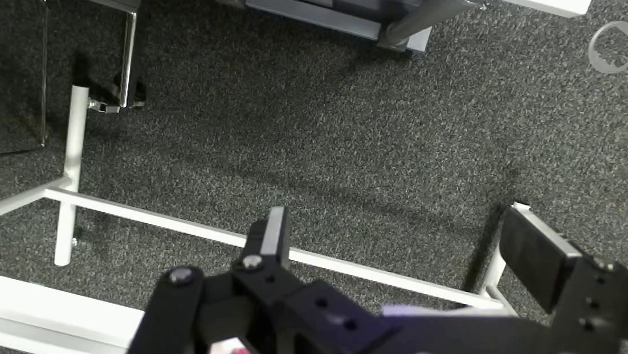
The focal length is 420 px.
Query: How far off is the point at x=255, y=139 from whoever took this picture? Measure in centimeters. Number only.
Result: 129
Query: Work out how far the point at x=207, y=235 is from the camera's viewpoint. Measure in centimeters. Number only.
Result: 118
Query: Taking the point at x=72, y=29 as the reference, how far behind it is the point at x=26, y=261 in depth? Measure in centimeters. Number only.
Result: 25
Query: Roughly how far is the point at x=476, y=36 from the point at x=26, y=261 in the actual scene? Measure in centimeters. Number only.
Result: 169
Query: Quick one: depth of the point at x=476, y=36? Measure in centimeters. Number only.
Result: 117
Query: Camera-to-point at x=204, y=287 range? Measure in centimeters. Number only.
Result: 11
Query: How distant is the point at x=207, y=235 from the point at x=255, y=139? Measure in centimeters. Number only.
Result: 33
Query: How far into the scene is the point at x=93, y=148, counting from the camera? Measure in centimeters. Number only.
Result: 136
